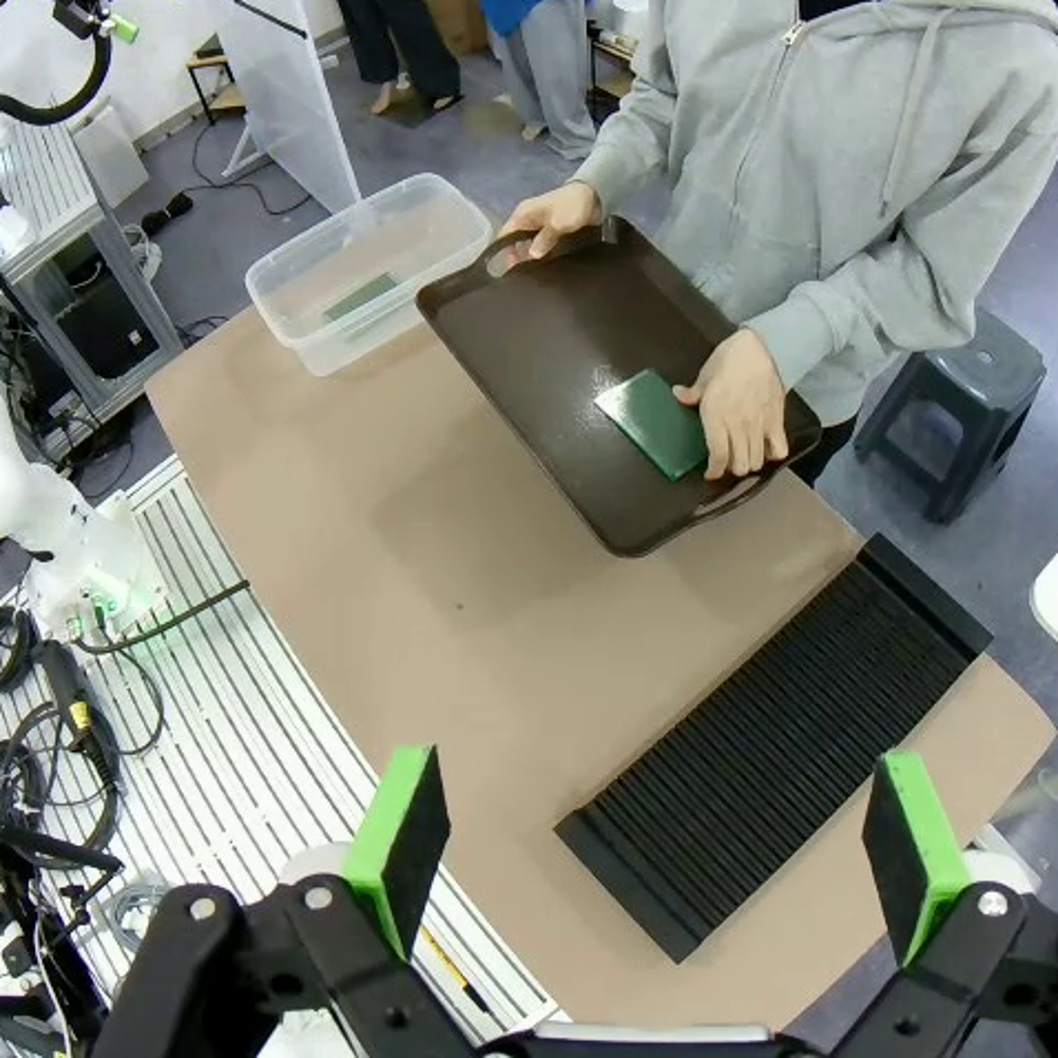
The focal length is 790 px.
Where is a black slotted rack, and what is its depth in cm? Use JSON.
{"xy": [775, 760], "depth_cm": 78.0}
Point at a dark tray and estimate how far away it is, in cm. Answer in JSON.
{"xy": [536, 348], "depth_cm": 82.2}
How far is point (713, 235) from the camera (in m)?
0.865
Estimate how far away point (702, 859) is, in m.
0.737
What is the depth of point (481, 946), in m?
0.827
